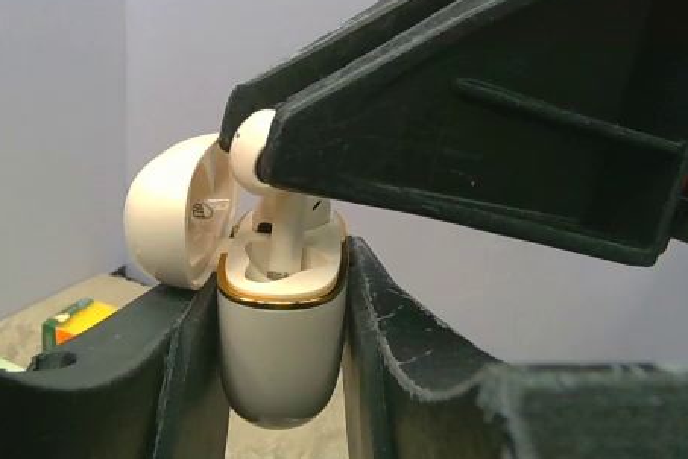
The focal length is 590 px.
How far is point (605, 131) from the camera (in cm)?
11.1
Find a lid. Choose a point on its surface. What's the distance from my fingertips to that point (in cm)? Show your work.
Where the fingertips would meet: at (289, 253), depth ~ 14.8 cm
Lid: at (179, 207), depth ~ 10.0 cm
Forward = object depth - fingertip depth = 10.0 - 14.8 = -4.8 cm
Right of the fingertips ~ -1.6 cm
Down from the fingertips ~ -1.6 cm
Total distance = sqrt(forward**2 + right**2 + down**2) = sqrt((-4.8)**2 + (-1.6)**2 + (-1.6)**2) = 5.3 cm
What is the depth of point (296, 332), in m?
0.104
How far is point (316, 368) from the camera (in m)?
0.107
